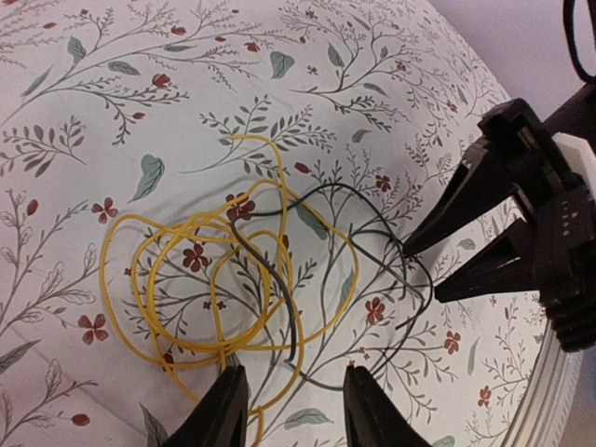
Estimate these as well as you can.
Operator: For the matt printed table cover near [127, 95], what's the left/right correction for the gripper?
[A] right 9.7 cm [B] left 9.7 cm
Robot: B
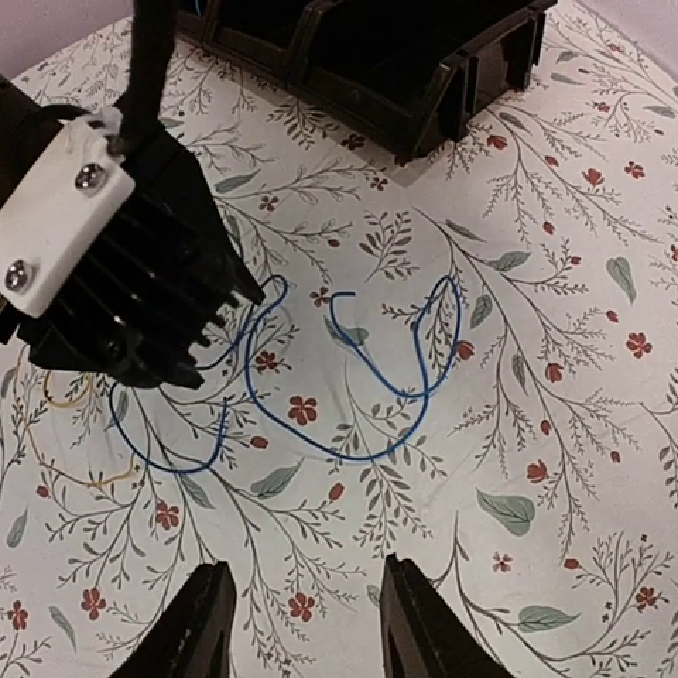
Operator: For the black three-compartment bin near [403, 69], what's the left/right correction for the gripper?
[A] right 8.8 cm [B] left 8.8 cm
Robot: A
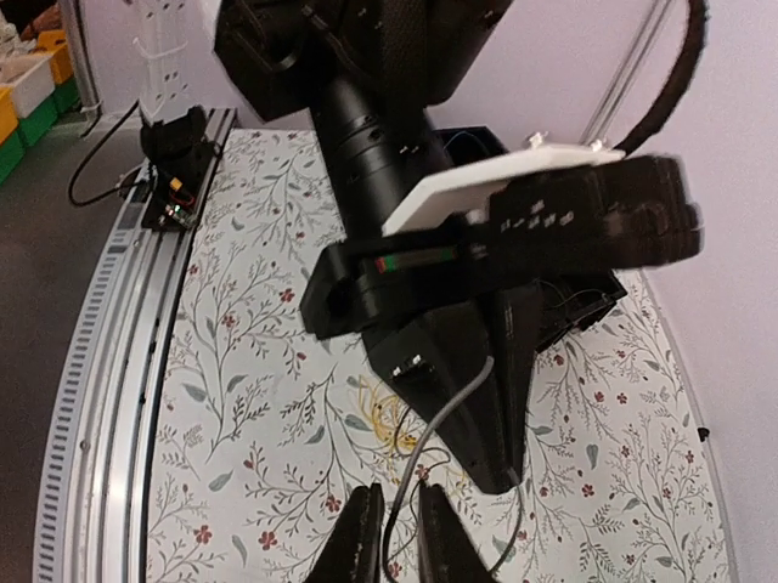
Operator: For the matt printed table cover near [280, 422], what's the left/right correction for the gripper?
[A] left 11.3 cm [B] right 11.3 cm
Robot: A
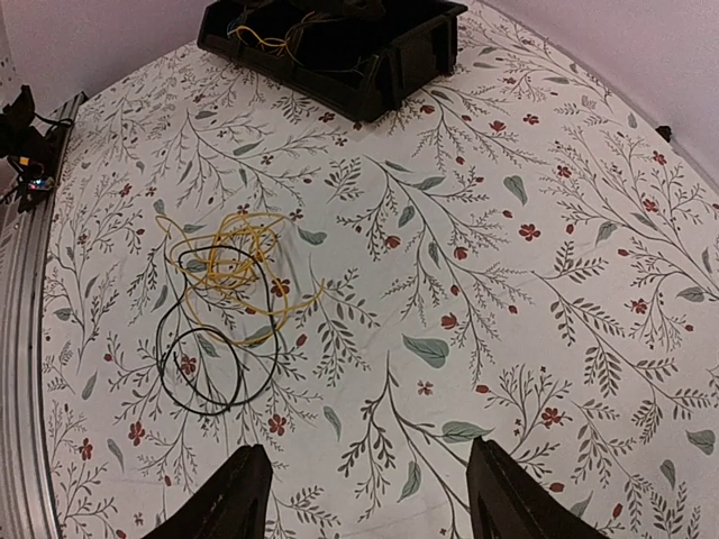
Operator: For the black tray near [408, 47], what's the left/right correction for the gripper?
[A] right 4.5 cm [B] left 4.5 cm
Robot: A
